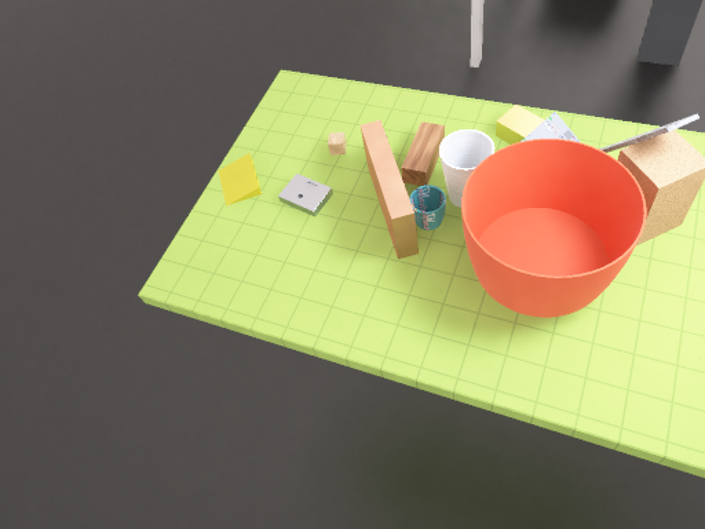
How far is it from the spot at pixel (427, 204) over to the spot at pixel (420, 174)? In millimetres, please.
roughly 53 millimeters
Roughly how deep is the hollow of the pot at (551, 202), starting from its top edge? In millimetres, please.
roughly 132 millimeters
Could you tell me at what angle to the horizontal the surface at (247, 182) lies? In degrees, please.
roughly 15 degrees
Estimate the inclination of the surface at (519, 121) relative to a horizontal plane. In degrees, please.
roughly 0 degrees
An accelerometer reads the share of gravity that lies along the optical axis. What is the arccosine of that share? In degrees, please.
roughly 34 degrees
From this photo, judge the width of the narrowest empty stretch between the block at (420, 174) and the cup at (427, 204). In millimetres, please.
roughly 40 millimeters
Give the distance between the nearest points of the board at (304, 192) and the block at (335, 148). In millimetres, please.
roughly 71 millimeters
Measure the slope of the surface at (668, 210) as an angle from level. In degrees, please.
roughly 90 degrees
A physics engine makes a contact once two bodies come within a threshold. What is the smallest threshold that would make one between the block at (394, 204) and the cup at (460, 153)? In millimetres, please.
roughly 65 millimeters
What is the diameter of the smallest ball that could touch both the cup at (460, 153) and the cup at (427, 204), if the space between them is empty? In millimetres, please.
roughly 15 millimeters
